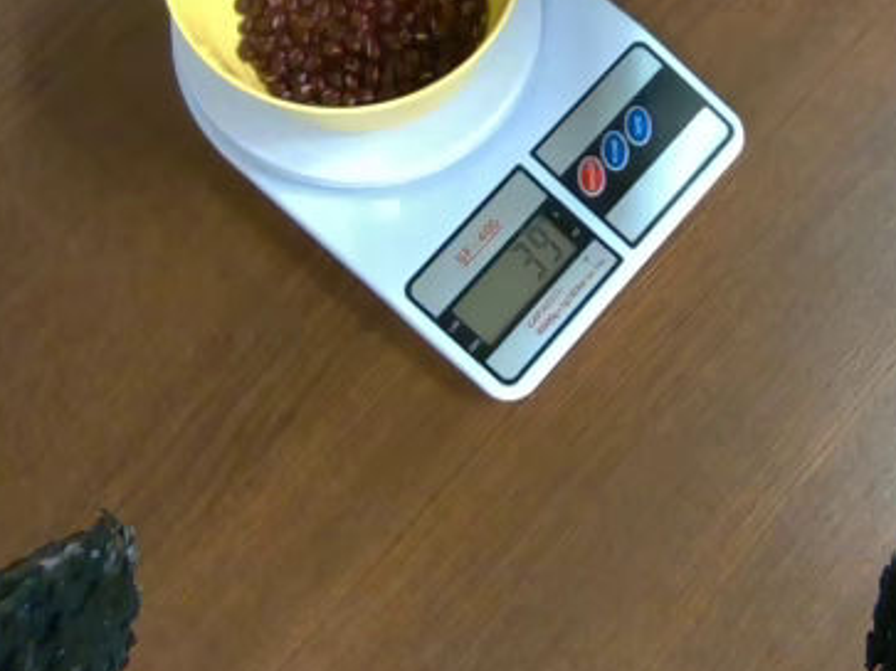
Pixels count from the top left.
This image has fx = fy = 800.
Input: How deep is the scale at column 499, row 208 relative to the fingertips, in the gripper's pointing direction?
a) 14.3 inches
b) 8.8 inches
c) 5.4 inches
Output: b
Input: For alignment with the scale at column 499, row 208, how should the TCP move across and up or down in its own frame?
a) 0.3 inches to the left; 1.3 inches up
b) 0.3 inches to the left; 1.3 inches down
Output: b
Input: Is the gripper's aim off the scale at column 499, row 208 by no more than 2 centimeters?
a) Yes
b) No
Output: b
